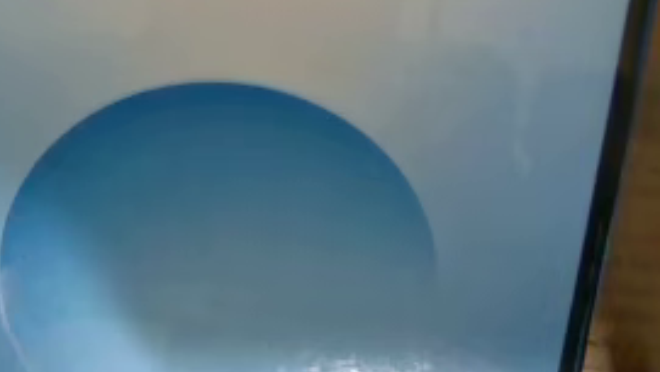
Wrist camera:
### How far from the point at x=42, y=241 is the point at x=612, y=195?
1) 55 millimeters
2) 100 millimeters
1) 55 millimeters

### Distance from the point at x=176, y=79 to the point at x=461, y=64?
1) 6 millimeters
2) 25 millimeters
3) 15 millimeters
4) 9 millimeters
2) 25 millimeters

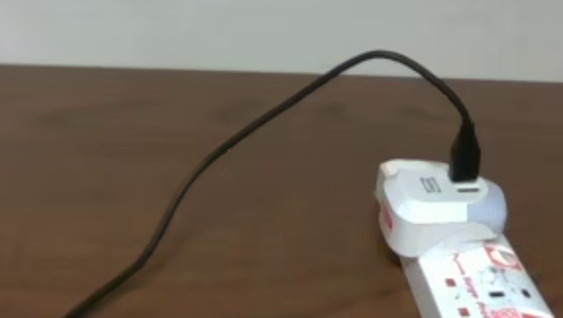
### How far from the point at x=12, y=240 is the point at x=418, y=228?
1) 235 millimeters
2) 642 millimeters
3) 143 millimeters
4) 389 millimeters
1) 235 millimeters

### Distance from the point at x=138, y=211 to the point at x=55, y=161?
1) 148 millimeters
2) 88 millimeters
2) 88 millimeters

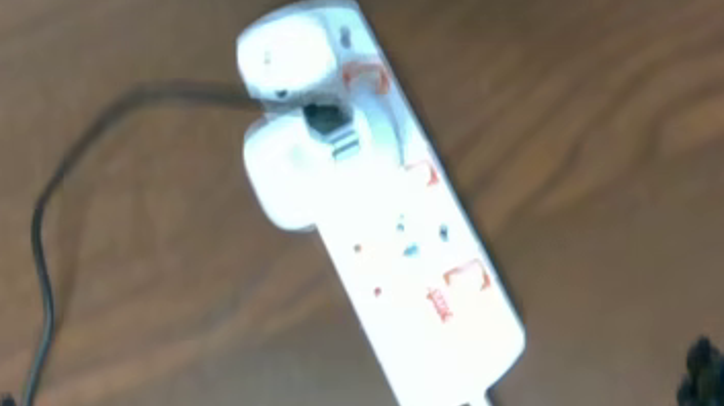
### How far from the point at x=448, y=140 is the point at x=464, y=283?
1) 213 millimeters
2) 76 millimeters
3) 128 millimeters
2) 76 millimeters

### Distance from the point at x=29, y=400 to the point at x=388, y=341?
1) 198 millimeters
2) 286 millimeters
1) 198 millimeters

